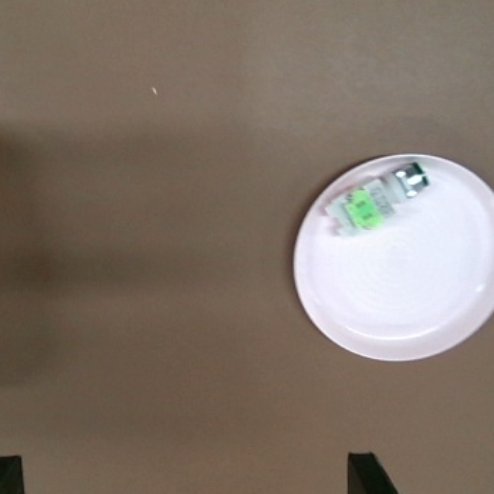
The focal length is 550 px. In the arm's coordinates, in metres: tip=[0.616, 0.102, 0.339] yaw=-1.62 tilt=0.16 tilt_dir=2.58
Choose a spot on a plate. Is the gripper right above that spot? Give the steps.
Plate: at (405, 297)
Where the gripper would land: (235, 234)
Error right in the image ≈ 0.153 m
Error up in the image ≈ -0.057 m
Image right, in the arm's axes = (cos(yaw), sin(yaw)) = (cos(-1.62), sin(-1.62)) = (-0.049, -0.999)
Image up, in the arm's axes = (-sin(yaw), cos(yaw)) = (0.999, -0.049)
Move = error right * image right + error up * image up = 0.153 * (-0.049, -0.999) + (-0.057) * (0.999, -0.049) = (-0.064, -0.150) m
Target = tip + move = (0.616, 0.102) + (-0.064, -0.150) = (0.552, -0.048) m
Length of the move = sqrt((-0.064)^2 + (-0.150)^2) = 0.163 m
Lined up (within 0.02 m)? 0.163 >= 0.02, so no
